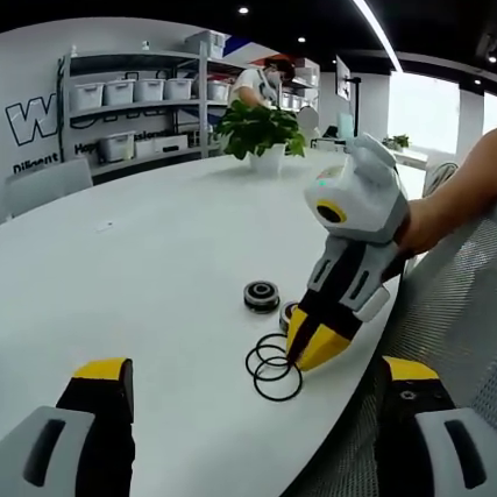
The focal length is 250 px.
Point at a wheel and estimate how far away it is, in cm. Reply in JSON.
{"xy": [262, 296], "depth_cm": 28.6}
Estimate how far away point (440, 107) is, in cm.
361.2
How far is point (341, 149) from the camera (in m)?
2.040
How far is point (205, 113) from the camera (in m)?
2.308
